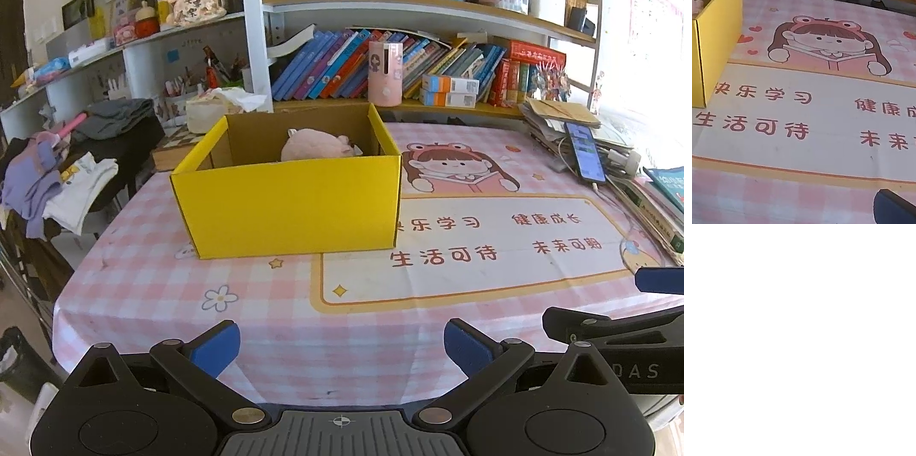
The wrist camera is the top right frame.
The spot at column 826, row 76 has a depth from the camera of 448 mm.
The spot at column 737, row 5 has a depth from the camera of 459 mm.
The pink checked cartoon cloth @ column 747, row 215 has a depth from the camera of 286 mm.
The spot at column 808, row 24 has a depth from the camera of 592 mm.
